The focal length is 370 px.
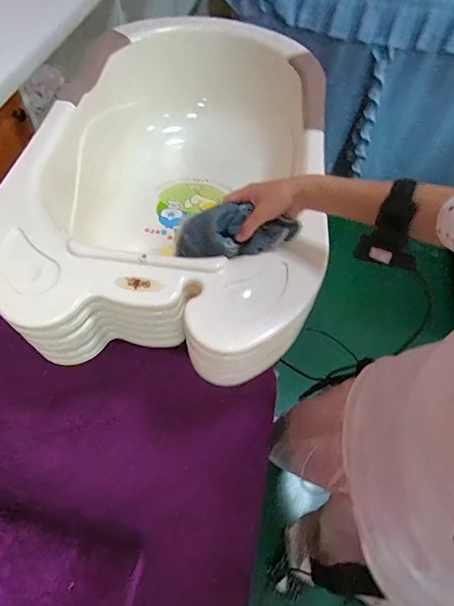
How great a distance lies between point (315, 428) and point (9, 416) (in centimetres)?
56.5

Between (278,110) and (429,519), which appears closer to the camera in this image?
(429,519)

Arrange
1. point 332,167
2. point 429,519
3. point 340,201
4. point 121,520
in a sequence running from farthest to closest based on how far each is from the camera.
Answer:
1. point 332,167
2. point 121,520
3. point 340,201
4. point 429,519

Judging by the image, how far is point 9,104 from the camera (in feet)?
2.828

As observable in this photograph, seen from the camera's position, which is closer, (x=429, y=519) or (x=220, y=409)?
(x=429, y=519)

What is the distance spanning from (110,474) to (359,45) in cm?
155.1

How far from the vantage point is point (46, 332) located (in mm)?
499

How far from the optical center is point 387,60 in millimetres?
1370

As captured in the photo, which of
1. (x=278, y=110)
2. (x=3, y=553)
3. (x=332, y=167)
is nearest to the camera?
(x=3, y=553)

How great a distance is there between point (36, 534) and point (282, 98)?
0.975 m

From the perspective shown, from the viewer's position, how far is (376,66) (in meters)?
1.394

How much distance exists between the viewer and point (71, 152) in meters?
0.699

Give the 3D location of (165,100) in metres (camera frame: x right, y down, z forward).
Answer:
(-0.147, -0.486, 0.903)

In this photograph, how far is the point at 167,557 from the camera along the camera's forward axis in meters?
0.662

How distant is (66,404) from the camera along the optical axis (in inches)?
28.82

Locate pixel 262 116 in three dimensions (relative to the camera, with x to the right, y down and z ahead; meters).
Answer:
(0.086, -0.450, 0.904)

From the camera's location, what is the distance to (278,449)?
814 millimetres

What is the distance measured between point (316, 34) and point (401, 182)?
1229 mm

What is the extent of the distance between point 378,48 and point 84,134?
116.2cm

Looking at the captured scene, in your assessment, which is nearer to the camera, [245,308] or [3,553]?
[245,308]

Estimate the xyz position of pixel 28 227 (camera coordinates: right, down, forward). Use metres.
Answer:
(-0.285, -0.108, 0.542)

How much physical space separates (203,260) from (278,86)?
0.578 metres

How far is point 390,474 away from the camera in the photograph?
35.8 cm
